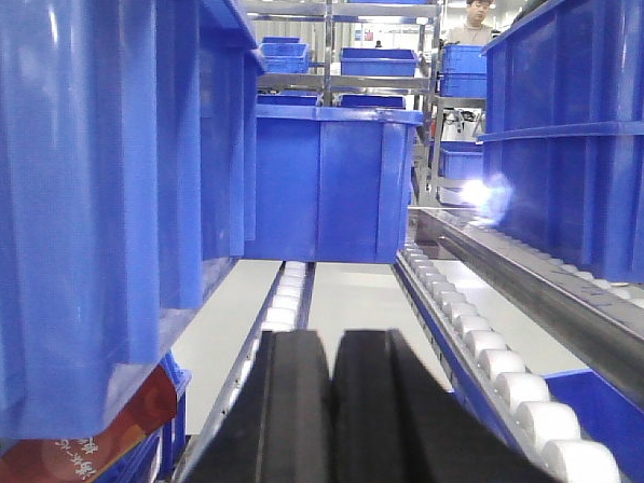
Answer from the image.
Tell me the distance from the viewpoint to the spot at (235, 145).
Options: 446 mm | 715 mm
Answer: 446 mm
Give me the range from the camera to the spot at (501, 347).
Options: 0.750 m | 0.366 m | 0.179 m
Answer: 0.366 m
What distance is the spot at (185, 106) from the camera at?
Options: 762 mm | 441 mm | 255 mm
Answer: 255 mm
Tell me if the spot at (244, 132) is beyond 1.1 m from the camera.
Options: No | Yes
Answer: No
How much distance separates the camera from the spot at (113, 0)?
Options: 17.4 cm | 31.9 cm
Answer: 17.4 cm
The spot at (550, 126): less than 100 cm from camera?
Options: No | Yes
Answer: Yes
